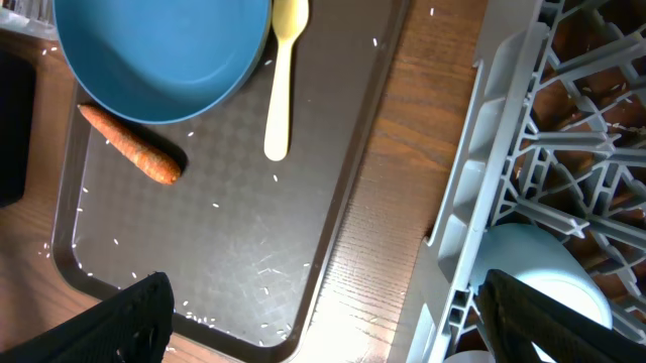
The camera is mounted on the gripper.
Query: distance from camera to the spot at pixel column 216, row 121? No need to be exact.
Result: Around 32 cm.
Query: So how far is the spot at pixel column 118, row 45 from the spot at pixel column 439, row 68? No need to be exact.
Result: Around 31 cm.
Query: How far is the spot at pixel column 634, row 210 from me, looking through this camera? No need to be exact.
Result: Around 25 cm.
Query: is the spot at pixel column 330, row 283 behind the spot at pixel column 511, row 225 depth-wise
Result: Yep.
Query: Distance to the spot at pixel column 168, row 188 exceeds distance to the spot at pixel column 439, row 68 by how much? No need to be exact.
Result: Around 6 cm.
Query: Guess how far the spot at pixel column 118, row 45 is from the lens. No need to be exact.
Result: Around 32 cm.
